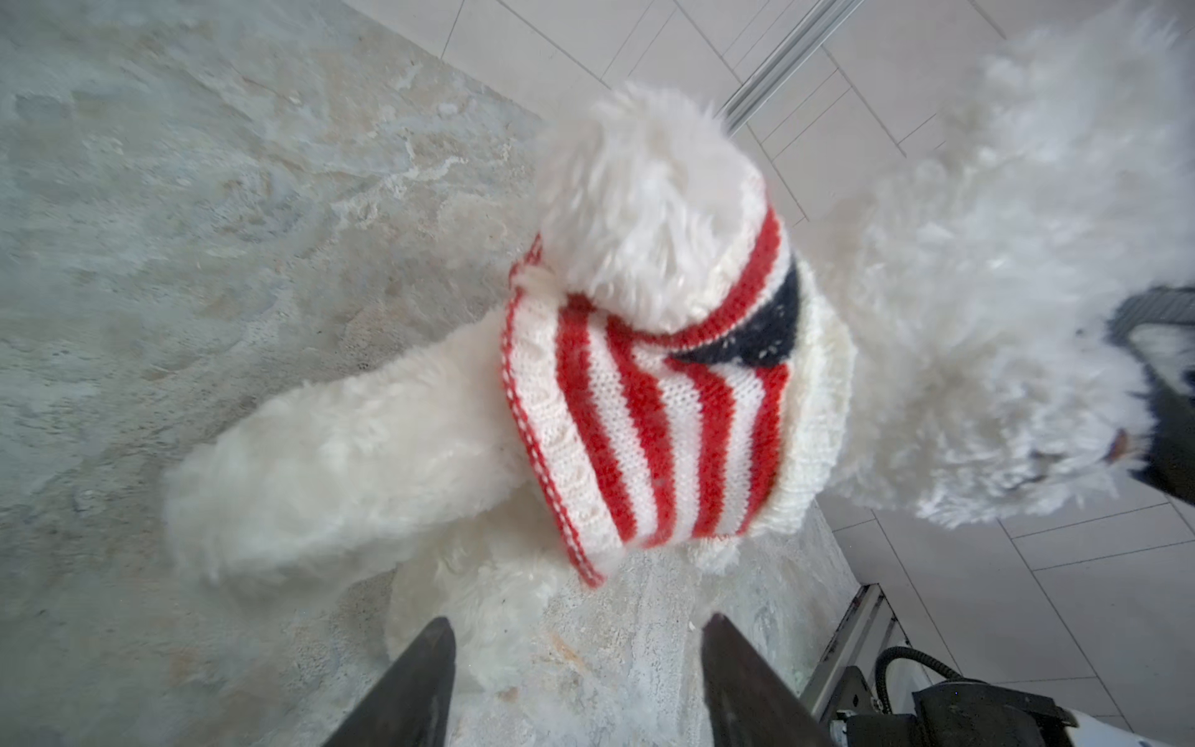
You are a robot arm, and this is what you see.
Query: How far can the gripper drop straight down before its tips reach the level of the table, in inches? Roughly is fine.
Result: 6 inches
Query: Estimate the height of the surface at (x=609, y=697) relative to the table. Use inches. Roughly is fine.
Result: 0 inches
